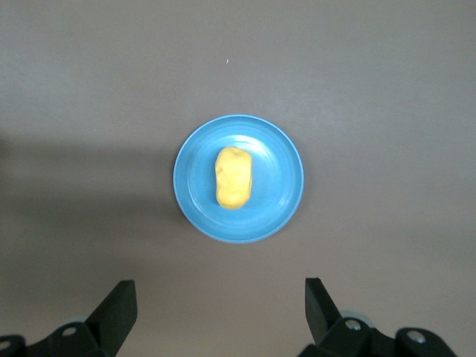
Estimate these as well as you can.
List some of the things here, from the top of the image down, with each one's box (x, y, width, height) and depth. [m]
1. blue plate: [173, 115, 130, 128]; 0.451 m
2. yellow dough piece: [215, 147, 37, 62]; 0.402 m

